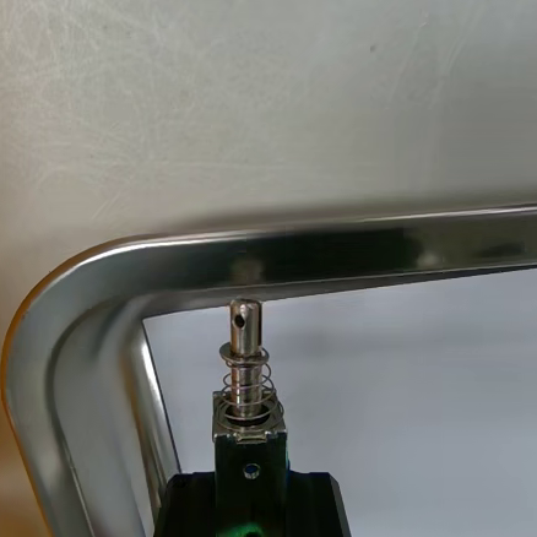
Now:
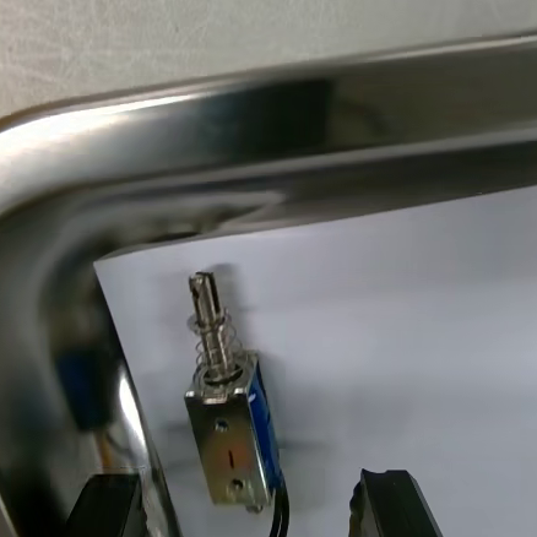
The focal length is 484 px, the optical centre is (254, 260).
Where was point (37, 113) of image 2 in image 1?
[128, 241]
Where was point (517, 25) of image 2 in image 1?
[482, 159]
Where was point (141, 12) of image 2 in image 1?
[194, 136]
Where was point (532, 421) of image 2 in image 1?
[479, 449]
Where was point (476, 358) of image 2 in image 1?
[437, 400]
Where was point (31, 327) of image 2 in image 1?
[98, 368]
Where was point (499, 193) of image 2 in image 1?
[461, 280]
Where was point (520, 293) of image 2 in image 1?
[474, 354]
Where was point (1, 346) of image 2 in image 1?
[79, 385]
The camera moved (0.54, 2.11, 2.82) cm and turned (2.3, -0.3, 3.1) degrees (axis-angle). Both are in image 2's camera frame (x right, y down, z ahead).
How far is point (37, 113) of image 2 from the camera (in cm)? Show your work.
Match in image 1: (128, 241)
Lens distortion: small
With the camera's turn undone = (128, 241) rotated by (-2.3, 0.3, -3.1) degrees = (130, 267)
Disparity in y = 267 − 113 = 154 px
Pixels from centre = 267 − 260 = 7 px
Depth = (focal length × move down − pixels from centre × move ahead) / disparity = (484 × 2.11 − 7 × 2.82) / 154 = (1021.24 − 19.74) / 154 = 1001.5 / 154 = 6.5 cm
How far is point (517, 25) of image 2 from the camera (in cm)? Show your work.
Match in image 1: (482, 159)
Lens distortion: small
With the camera's turn undone = (482, 159) rotated by (-2.3, 0.3, -3.1) degrees = (478, 167)
Disparity in y = 167 − 25 = 142 px
Pixels from centre = 167 − 260 = -93 px
Depth = (focal length × move down − pixels from centre × move ahead) / disparity = (484 × 2.11 − (-93) × 2.82) / 142 = (1021.24 − (-262.26)) / 142 = 1283.5 / 142 = 9.0 cm
